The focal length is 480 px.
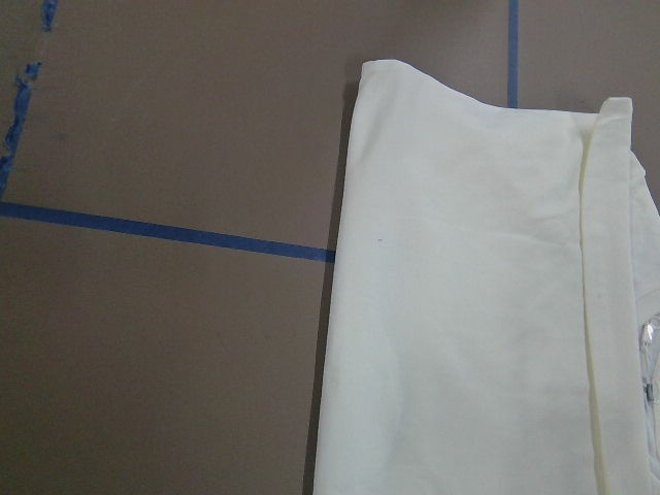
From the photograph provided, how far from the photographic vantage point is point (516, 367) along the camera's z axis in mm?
381

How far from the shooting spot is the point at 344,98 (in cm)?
40.8

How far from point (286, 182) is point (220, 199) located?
0.175 ft

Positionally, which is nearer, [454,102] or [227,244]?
[227,244]

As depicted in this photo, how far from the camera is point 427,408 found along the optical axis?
361 mm

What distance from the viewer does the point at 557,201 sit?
16.92 inches

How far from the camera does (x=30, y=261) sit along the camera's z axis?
33.0 cm

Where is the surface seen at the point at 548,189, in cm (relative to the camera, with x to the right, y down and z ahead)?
(19.5, -5.5, 43.0)

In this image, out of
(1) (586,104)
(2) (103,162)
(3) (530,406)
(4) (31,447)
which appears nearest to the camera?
(4) (31,447)

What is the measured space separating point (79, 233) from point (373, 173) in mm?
227

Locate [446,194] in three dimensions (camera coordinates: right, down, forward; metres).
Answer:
(0.098, -0.047, 0.407)

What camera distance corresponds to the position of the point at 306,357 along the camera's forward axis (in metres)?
0.354

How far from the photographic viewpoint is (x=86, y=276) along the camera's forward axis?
0.335m

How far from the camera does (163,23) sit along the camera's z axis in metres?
0.387

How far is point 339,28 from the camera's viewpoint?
421 millimetres

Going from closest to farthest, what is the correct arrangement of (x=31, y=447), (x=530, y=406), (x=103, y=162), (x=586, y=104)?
1. (x=31, y=447)
2. (x=103, y=162)
3. (x=530, y=406)
4. (x=586, y=104)

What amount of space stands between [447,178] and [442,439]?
21.0cm

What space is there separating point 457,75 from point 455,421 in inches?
11.74

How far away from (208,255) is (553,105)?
1.135 ft

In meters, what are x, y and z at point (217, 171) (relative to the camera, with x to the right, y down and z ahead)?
(-0.087, -0.061, 0.370)

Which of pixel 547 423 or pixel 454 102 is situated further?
pixel 454 102

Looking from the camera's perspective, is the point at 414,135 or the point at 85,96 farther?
the point at 414,135

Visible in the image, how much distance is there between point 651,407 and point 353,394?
0.260 metres
